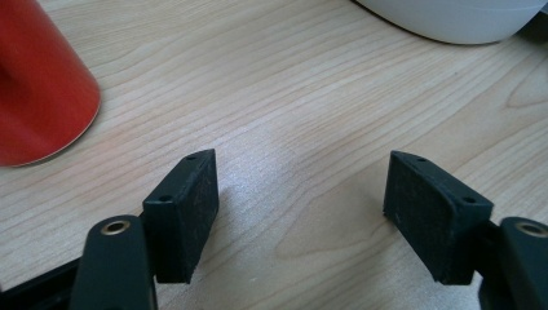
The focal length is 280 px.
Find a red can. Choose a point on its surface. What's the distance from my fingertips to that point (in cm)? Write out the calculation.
Where the fingertips would meet: pixel (299, 171), depth: about 11.2 cm
Red can: pixel (51, 97), depth: about 10.0 cm
Ahead = object depth - fingertip depth = 10.0 - 11.2 = -1.2 cm
Right of the fingertips: about -9.1 cm
Down from the fingertips: about -2.7 cm
Total distance = sqrt(ahead^2 + right^2 + down^2) = sqrt((-1.2)^2 + (-9.1)^2 + (-2.7)^2) = 9.6 cm
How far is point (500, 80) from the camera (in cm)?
14.0
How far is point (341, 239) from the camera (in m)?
0.099
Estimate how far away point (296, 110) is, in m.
0.129
